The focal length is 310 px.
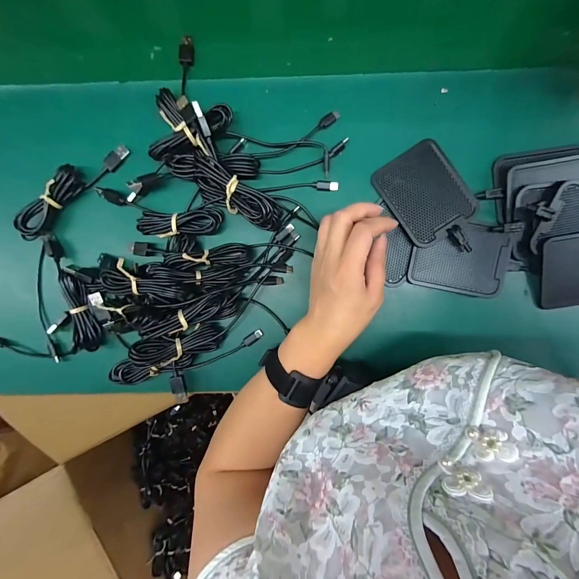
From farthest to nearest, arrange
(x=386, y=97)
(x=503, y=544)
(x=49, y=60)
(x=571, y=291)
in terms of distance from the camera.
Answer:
(x=49, y=60) > (x=386, y=97) > (x=571, y=291) > (x=503, y=544)

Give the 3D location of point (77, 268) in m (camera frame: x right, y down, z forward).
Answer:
(-0.221, -0.022, 0.332)

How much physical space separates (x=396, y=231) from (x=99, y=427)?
0.885 m

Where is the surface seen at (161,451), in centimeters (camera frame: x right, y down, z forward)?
(-34.0, 43.0, 84.6)

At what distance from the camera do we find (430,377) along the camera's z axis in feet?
0.797

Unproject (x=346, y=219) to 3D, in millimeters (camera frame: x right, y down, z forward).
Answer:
(51, -62, 270)

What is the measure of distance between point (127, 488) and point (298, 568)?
2.692 feet

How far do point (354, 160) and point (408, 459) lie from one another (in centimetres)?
32.7

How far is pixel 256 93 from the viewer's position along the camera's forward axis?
0.332 m

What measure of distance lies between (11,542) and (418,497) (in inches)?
32.65

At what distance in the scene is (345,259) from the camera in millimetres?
259

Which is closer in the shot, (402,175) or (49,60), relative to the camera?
(402,175)

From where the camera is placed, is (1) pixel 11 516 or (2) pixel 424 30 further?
(1) pixel 11 516

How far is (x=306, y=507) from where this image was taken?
217 millimetres

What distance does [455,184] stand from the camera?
322 millimetres

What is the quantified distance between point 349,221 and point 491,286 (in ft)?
0.595

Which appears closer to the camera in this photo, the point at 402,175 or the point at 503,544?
the point at 503,544

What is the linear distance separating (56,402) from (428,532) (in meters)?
0.860

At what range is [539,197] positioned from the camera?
30.8 centimetres

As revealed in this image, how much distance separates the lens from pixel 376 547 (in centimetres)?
16.6

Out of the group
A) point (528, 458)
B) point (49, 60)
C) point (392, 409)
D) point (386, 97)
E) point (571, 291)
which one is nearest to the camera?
point (528, 458)

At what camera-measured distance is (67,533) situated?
0.677 m

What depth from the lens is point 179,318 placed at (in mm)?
306
